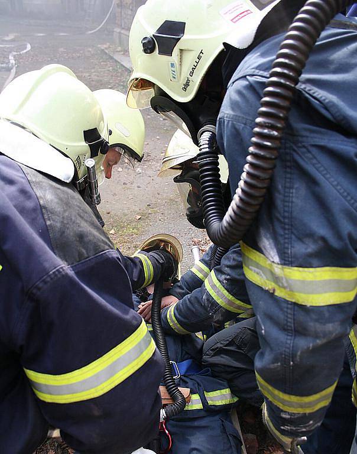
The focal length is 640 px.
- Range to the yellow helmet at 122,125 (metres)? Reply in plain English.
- The yellow helmet at 122,125 is at a depth of 2.39 meters.
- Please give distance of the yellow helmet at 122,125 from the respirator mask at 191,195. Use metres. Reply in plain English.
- The distance of the yellow helmet at 122,125 from the respirator mask at 191,195 is about 0.37 meters.
